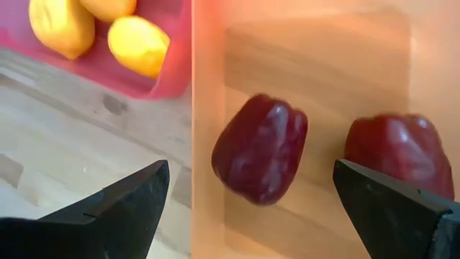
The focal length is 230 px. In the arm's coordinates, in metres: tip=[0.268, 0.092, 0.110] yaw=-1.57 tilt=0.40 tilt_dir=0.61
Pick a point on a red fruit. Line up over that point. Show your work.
Red fruit: pixel (257, 150)
Going straight down, the gripper lands at: (268, 153)
Gap right in the image ~ -0.007 m
Gap up in the image ~ 0.002 m
Image right, in the arm's axes = (cos(yaw), sin(yaw)) = (cos(-1.57), sin(-1.57)) = (0.001, -1.000)
Image up, in the arm's axes = (-sin(yaw), cos(yaw)) = (1.000, 0.001)
Move = gap right * image right + gap up * image up = -0.007 * (0.001, -1.000) + 0.002 * (1.000, 0.001) = (0.002, 0.007) m
Target = tip + move = (0.268, 0.092) + (0.002, 0.007) = (0.270, 0.099) m
Length of the move = sqrt(0.002**2 + 0.007**2) = 0.007 m
Lined up to begin with (within 0.02 m)? 0.007 < 0.02, so yes
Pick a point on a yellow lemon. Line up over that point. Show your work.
Yellow lemon: pixel (138, 39)
Going straight down, the gripper lands at: (268, 153)
Gap right in the image ~ -0.115 m
Gap up in the image ~ 0.094 m
Image right, in the arm's axes = (cos(yaw), sin(yaw)) = (cos(-1.57), sin(-1.57)) = (0.001, -1.000)
Image up, in the arm's axes = (-sin(yaw), cos(yaw)) = (1.000, 0.001)
Move = gap right * image right + gap up * image up = -0.115 * (0.001, -1.000) + 0.094 * (1.000, 0.001) = (0.094, 0.115) m
Target = tip + move = (0.268, 0.092) + (0.094, 0.115) = (0.362, 0.207) m
Length of the move = sqrt(0.094**2 + 0.115**2) = 0.149 m
Lined up to begin with (within 0.02 m)? 0.149 >= 0.02, so no
